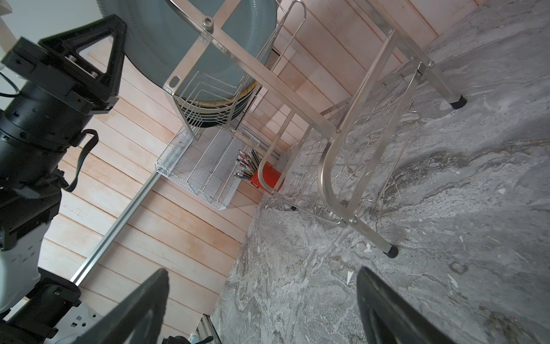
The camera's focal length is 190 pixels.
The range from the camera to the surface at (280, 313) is 377 millimetres.
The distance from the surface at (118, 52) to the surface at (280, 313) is 468 millimetres.
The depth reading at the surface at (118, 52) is 226 millimetres.
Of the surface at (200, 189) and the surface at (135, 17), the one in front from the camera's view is the surface at (135, 17).
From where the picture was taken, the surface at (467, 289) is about 180 millimetres away.
